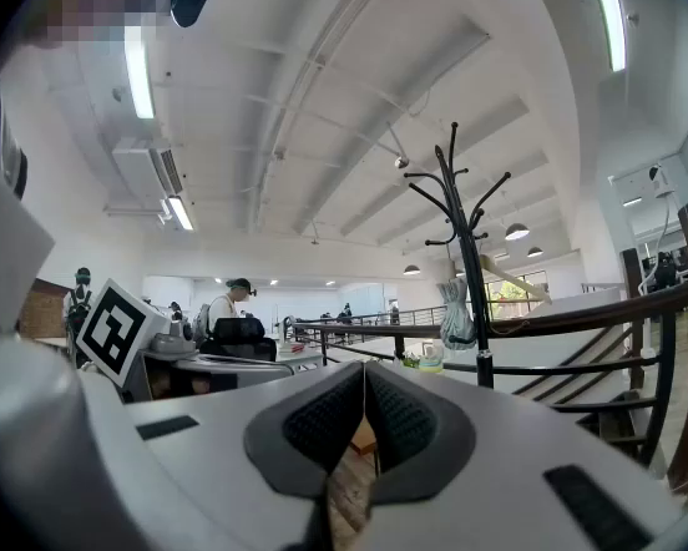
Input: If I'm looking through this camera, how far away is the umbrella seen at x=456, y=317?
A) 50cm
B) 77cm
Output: A)
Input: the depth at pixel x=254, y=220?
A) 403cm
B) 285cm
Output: A)
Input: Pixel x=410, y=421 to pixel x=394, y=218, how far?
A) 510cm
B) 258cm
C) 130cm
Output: A)
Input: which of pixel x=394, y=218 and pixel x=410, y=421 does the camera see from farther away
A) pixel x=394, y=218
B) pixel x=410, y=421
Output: A)
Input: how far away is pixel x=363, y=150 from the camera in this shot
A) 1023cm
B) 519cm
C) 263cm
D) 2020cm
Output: C)
